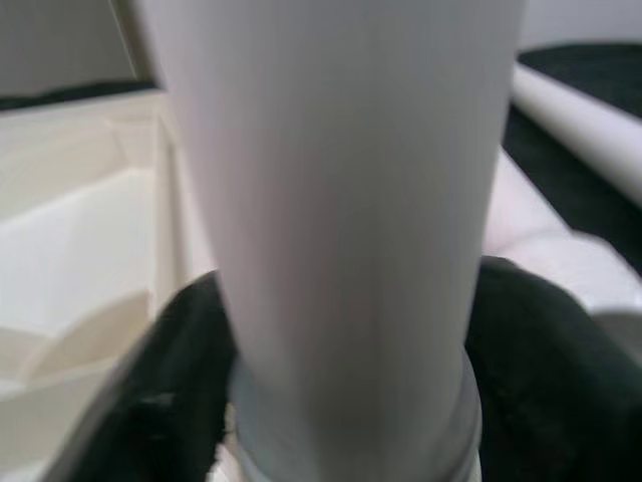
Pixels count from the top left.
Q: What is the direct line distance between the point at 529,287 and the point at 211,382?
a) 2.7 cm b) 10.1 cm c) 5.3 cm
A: c)
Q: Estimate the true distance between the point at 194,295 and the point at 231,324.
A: 1.0 cm
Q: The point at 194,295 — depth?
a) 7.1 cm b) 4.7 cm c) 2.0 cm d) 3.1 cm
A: a)
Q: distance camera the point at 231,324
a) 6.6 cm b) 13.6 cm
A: a)
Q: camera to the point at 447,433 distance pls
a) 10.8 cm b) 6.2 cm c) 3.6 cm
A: b)
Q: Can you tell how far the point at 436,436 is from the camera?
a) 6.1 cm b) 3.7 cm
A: a)
